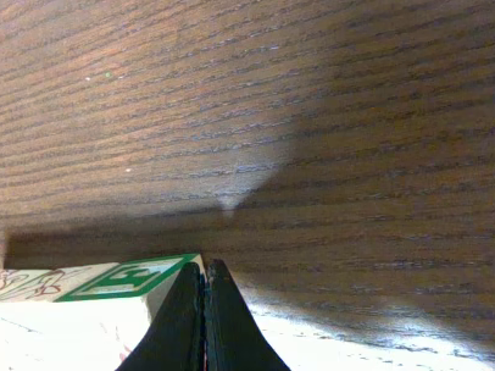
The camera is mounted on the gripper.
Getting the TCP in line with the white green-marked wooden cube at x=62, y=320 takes 0.032 meters left and 0.005 meters down.
